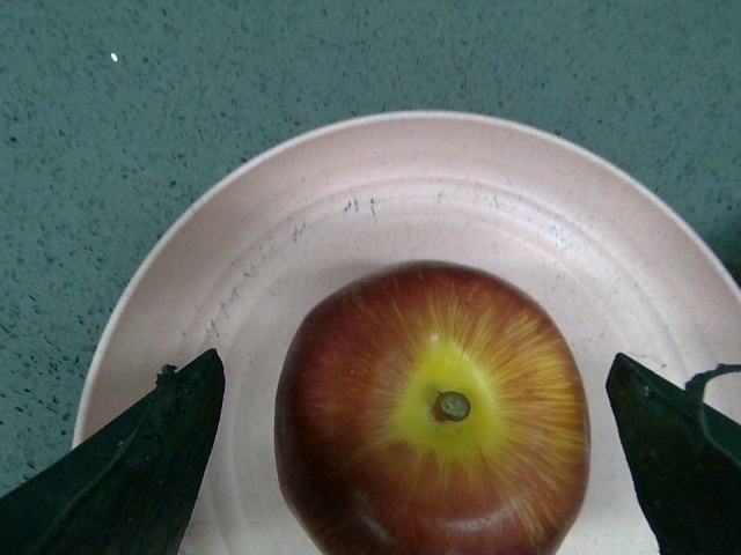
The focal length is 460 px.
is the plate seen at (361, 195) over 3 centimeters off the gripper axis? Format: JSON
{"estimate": false}
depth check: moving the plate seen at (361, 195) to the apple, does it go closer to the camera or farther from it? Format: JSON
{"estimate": "closer"}
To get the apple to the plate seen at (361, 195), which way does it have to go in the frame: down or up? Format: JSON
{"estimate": "up"}
